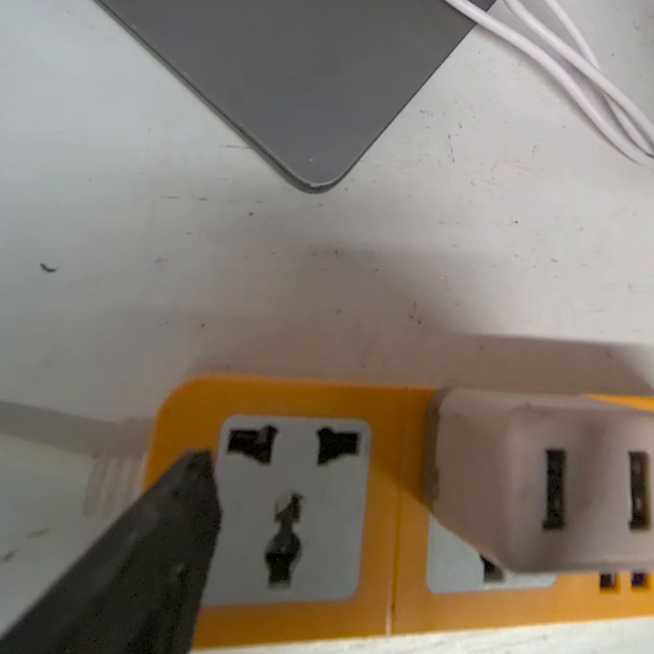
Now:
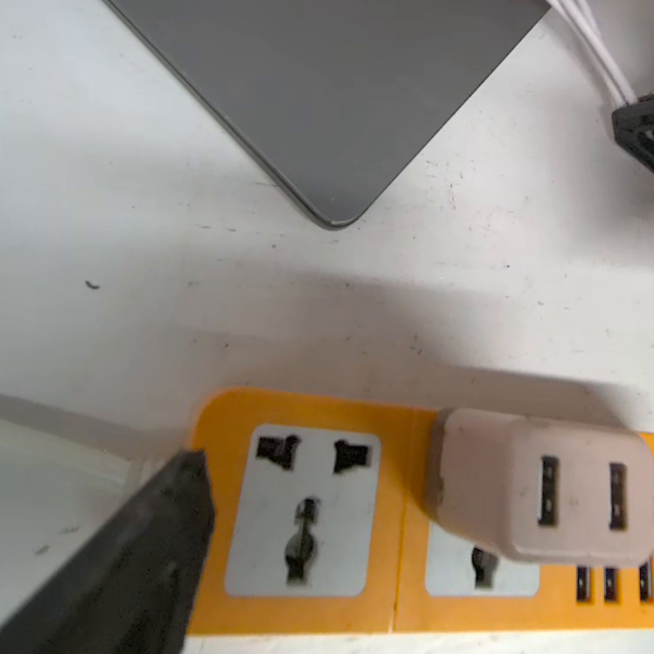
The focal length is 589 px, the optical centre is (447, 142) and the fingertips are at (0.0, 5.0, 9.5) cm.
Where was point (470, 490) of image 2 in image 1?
[467, 487]
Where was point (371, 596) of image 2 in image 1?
[365, 597]
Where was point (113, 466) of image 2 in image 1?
[75, 465]
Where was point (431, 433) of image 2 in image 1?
[426, 416]
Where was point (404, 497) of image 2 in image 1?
[398, 487]
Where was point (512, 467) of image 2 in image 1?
[510, 466]
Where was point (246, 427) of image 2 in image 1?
[216, 420]
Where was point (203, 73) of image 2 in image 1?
[156, 25]
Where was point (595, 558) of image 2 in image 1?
[612, 562]
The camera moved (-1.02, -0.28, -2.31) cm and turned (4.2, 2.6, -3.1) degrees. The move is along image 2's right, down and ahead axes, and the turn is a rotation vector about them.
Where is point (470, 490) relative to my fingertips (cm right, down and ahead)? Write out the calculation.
Match in image 1: (467, 487)
Lens distortion: small
Corrected for the turn = (467, 487) rotated by (-4.2, -2.6, 3.1) degrees = (420, 548)
Disparity in y = 548 - 490 = 58 px
Pixels from centre = 548 - 142 = 406 px
Depth = (focal length · move down - pixels from centre · move ahead) / disparity = (589 · (-0.28) - 406 · (-2.31)) / 58 = (-164.92 - (-937.86)) / 58 = 772.94 / 58 = 13.3 cm
Right of the camera ≈ 0.5 cm
Down from the camera ≈ 7.4 cm
From the fingertips = (right, down, depth) - fingertips = (0.5, 7.4, 13.3) - (0.0, 5.0, 9.5) = (0.5, 2.4, 3.8) cm
Would the fingertips close on that exact spot? no
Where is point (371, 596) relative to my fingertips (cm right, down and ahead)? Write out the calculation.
Match in image 1: (365, 597)
Lens distortion: small
Corrected for the turn = (365, 597) rotated by (-4.2, -2.6, 3.1) degrees = (304, 668)
Disparity in y = 668 - 596 = 72 px
Pixels from centre = 668 - 142 = 526 px
Depth = (focal length · move down - pixels from centre · move ahead) / disparity = (589 · (-0.28) - 526 · (-2.31)) / 72 = (-164.92 - (-1215.06)) / 72 = 1050.14 / 72 = 14.6 cm
Right of the camera ≈ -1.9 cm
Down from the camera ≈ 10.5 cm
From the fingertips = (right, down, depth) - fingertips = (-1.9, 10.5, 14.6) - (0.0, 5.0, 9.5) = (-1.9, 5.5, 5.1) cm
Would the fingertips close on that exact spot? no
